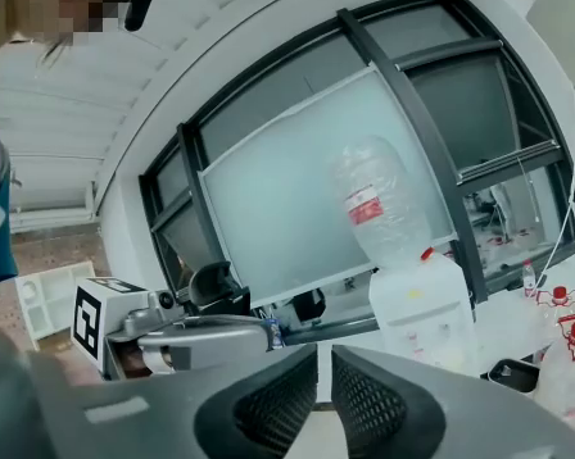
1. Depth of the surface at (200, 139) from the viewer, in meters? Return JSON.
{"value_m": 1.795}
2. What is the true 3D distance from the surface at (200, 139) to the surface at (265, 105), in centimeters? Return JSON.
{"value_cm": 74.1}
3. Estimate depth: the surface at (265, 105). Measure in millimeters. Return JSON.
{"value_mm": 1449}
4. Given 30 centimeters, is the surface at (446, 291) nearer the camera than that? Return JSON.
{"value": false}
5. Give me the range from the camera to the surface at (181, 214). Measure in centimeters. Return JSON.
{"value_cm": 191.8}
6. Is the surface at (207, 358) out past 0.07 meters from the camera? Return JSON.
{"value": true}
